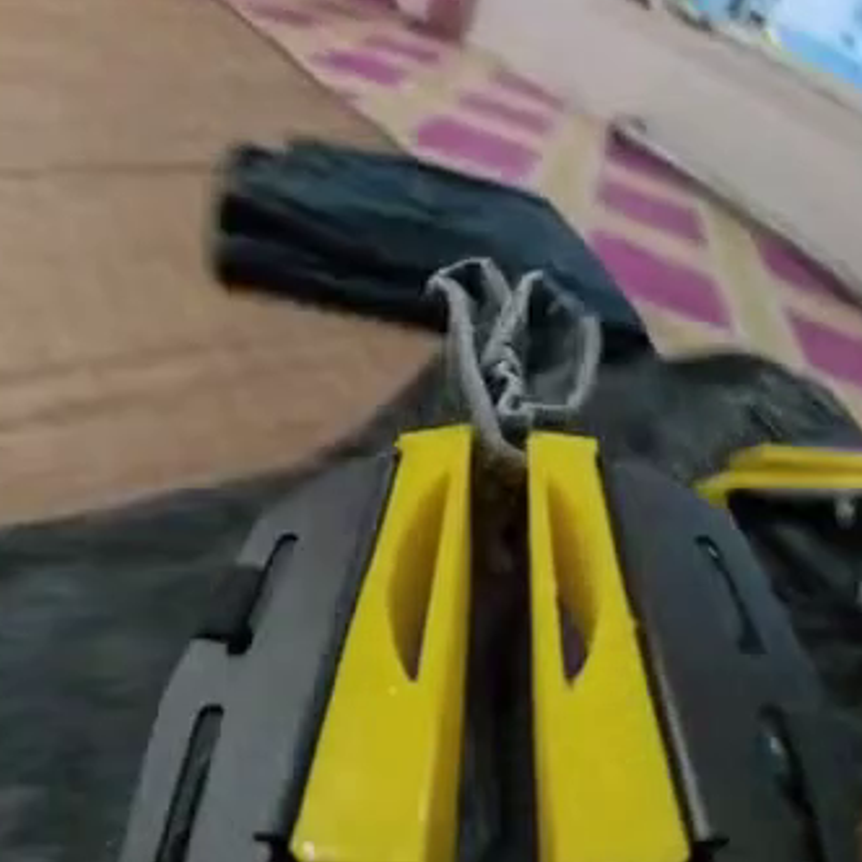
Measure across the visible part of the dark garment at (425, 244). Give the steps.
True size: about 35.1 cm
Edge pixels: (217, 203), (617, 283)
Size in pixels = sqrt((617 - 217)^2 + (283 - 203)^2) = 408 px
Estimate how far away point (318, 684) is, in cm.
7.6
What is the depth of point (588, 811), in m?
0.066
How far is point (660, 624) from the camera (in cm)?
8.5
